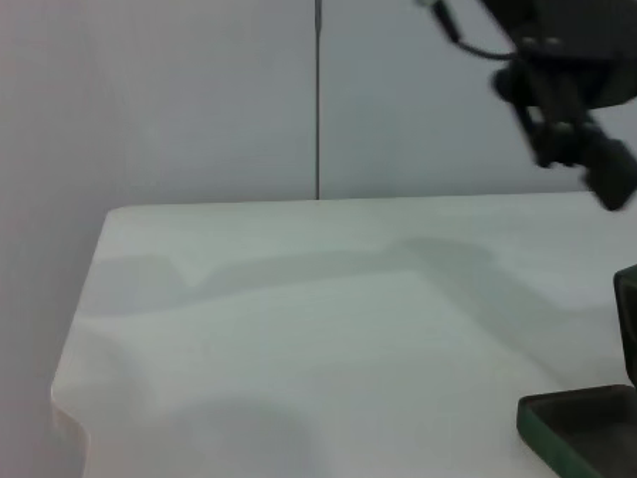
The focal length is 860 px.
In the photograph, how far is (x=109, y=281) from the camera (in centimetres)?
59.9

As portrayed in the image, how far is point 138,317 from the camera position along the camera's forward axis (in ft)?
1.785

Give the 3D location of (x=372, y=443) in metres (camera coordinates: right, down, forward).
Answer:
(0.026, 0.098, 0.407)

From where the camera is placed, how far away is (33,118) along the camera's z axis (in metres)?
0.760

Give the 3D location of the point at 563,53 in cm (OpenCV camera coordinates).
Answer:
(12.0, -9.1, 41.8)

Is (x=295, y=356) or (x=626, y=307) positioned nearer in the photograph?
(x=626, y=307)

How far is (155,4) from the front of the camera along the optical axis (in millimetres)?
743

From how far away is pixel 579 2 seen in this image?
0.432 m

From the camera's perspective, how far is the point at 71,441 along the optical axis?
41.8 centimetres

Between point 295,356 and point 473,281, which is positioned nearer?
point 295,356

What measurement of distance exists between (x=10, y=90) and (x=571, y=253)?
487 millimetres

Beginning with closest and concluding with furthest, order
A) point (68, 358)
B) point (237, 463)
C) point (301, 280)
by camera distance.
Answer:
point (237, 463) → point (68, 358) → point (301, 280)

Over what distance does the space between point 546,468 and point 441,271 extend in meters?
0.262

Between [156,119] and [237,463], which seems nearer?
[237,463]

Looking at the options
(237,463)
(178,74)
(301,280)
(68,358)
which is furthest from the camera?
(178,74)

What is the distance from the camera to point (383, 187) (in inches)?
32.88

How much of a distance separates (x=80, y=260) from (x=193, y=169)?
13.7cm

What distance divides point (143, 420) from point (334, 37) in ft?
1.496

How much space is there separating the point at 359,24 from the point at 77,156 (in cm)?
27.7

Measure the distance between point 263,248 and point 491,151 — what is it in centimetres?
29.0

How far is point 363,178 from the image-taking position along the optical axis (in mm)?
828

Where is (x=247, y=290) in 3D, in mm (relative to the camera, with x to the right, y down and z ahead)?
(-49, 35, 592)

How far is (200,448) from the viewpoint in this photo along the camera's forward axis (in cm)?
39.9
